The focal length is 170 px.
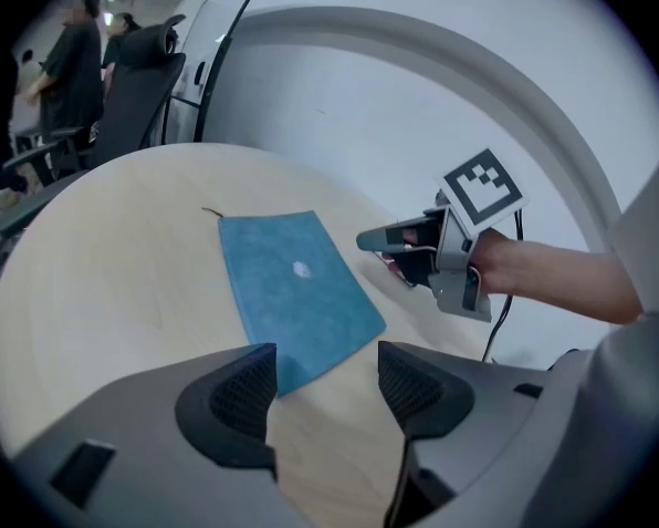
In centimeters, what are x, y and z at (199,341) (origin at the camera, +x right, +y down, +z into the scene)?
(-10.6, 6.3, 10.9)

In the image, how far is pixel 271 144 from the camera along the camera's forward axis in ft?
2.951

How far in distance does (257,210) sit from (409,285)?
32.3 centimetres

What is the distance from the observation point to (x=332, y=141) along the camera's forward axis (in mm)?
739

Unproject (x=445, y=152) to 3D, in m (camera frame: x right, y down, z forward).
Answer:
(0.486, -0.475, 0.540)

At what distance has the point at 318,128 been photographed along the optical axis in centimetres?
73.7

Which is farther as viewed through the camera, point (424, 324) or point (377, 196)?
point (377, 196)

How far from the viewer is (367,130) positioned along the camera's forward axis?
64.5 cm

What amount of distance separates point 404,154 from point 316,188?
1.535ft

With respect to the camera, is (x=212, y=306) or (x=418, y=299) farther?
(x=418, y=299)

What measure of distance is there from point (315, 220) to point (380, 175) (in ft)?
1.943

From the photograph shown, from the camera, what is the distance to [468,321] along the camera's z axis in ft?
1.108

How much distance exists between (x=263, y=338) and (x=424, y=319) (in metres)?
0.259

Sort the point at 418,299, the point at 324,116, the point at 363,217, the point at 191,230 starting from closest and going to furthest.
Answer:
the point at 191,230
the point at 418,299
the point at 363,217
the point at 324,116

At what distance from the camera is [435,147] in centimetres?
55.2

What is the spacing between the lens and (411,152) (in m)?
0.605

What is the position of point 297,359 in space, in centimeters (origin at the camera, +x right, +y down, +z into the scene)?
(-2.9, 8.6, 13.8)

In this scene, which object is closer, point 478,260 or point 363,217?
point 478,260

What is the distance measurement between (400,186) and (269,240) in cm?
70.5

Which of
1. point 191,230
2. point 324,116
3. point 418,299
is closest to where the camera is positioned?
point 191,230

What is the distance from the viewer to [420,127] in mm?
542

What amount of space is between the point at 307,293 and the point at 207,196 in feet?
0.770

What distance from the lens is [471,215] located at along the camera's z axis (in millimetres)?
110
